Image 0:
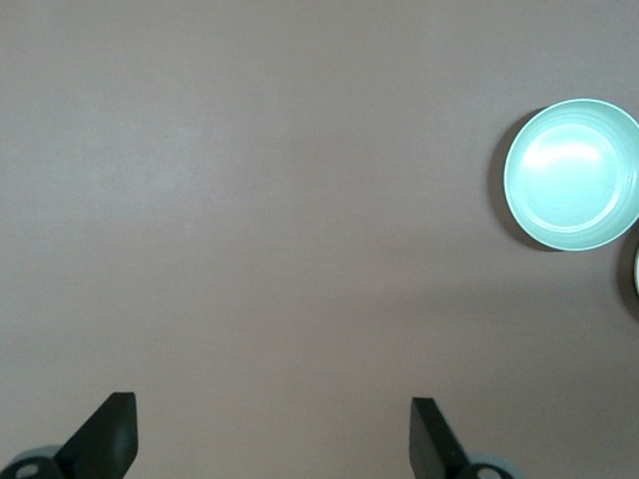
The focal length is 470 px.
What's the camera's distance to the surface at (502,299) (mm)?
661
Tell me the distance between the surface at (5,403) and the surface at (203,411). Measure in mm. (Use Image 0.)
289
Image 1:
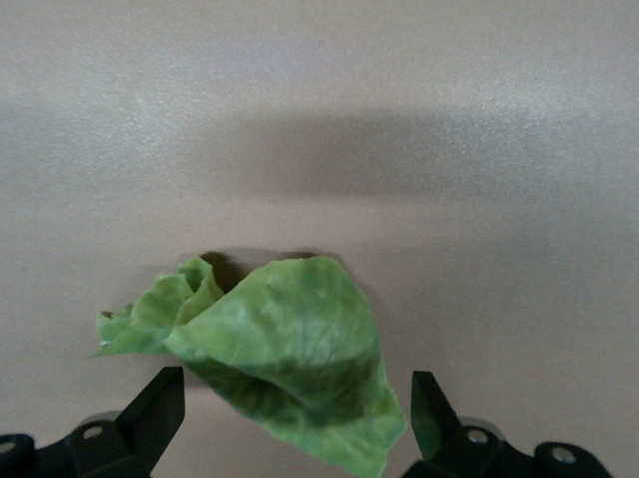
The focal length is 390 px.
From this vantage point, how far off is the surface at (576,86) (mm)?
151
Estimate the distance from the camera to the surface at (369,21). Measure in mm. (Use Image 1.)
140
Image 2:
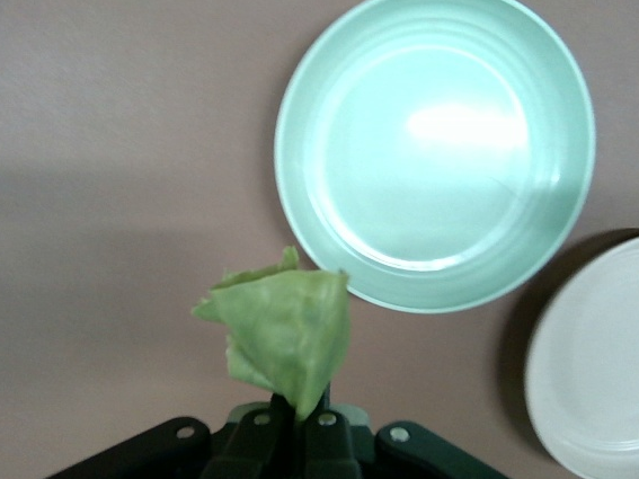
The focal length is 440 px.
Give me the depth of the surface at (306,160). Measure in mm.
270
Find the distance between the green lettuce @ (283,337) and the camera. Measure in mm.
126
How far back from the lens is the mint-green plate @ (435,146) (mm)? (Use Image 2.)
281
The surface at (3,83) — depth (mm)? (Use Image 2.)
265
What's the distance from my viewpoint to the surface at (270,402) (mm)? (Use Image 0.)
664
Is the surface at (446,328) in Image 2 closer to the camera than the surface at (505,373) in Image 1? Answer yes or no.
No
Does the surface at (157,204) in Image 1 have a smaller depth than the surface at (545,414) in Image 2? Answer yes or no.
Yes
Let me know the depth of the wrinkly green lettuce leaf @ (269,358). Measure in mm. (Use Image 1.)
133
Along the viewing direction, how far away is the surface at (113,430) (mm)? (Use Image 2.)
315
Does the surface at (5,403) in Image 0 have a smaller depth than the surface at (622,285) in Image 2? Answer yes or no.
No
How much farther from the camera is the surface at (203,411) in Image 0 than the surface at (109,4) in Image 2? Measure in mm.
404
